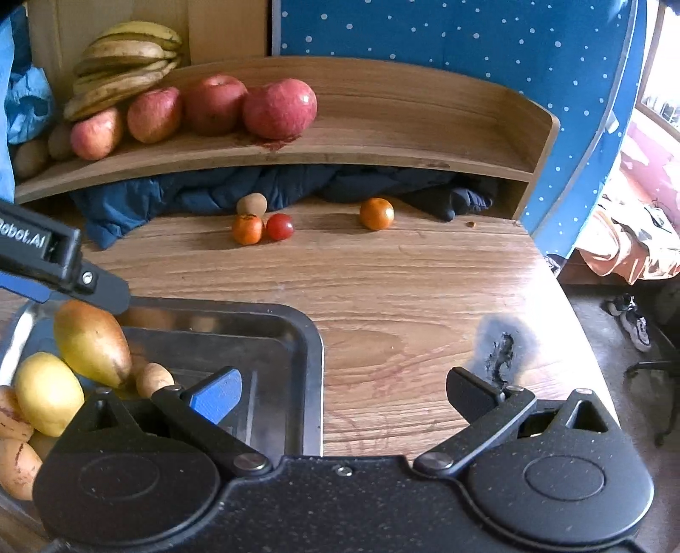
Q1. To spot the dark blue cloth at (117,208) near the end of an edge-to-edge sweep of the photo, should the sweep begin at the left or right edge?
A1. right

Q2. Taking max over x of the image's centre point and the dark blue cloth at (117,208), which would be picked, the object or the centre?
A2. the centre

